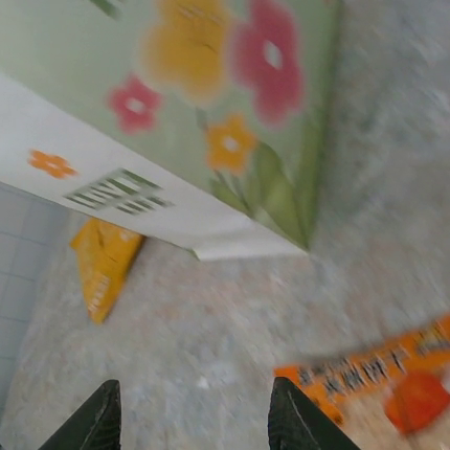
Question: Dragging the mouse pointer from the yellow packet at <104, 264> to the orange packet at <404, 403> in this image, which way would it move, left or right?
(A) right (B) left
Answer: (A)

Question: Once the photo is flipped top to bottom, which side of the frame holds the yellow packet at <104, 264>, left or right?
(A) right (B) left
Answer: (B)

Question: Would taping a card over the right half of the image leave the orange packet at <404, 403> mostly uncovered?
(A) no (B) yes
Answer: (A)

